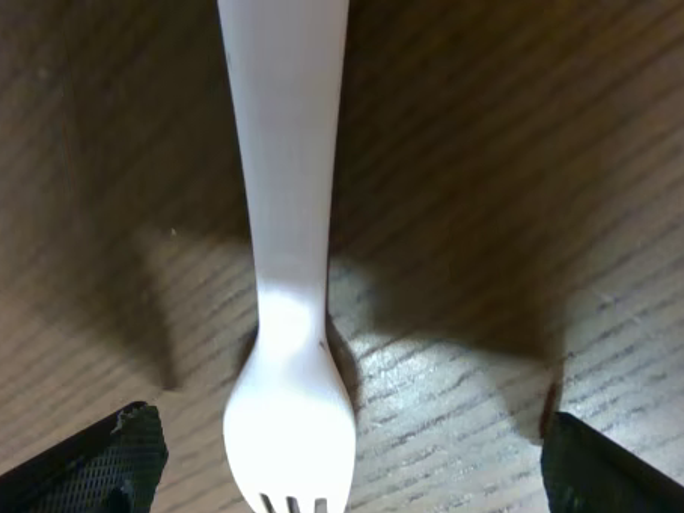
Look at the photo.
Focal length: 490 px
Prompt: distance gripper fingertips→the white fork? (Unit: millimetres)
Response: 13 mm

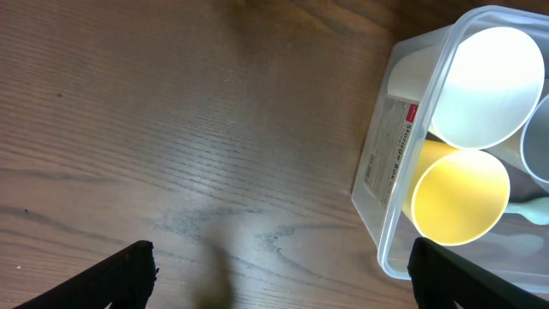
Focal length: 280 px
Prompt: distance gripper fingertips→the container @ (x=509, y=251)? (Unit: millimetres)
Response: 381 mm

